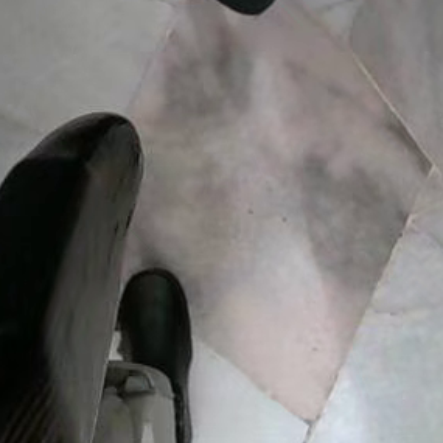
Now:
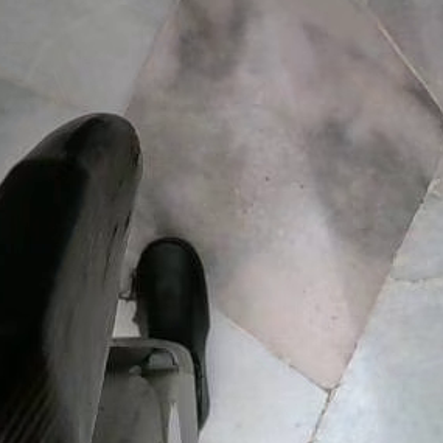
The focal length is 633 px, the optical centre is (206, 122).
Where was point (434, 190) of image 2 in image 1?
[412, 224]
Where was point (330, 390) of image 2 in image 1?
[311, 422]
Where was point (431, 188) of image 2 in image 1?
[409, 222]
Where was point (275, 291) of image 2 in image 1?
[258, 322]
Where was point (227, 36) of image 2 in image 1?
[213, 73]
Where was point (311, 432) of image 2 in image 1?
out of view
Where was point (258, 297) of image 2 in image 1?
[241, 328]
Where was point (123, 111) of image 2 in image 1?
hidden
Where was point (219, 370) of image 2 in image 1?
[202, 401]
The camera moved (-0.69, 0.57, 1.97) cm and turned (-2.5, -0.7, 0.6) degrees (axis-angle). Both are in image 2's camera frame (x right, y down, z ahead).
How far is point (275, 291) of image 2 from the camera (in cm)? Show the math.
Match in image 1: (258, 322)
Lens distortion: small
With the camera's turn undone = (258, 322) rotated by (2.5, 0.7, -0.6) degrees = (267, 292)
Parallax in x = 267 - 275 = -8 px, too small to triangulate
Estimated depth: about 63.0 cm
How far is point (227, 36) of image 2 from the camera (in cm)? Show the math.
Match in image 1: (213, 73)
Lens distortion: small
With the camera's turn undone = (213, 73) rotated by (2.5, 0.7, -0.6) degrees = (220, 45)
Parallax in y = 45 - 36 = 9 px, too small to triangulate
Estimated depth: about 63.1 cm
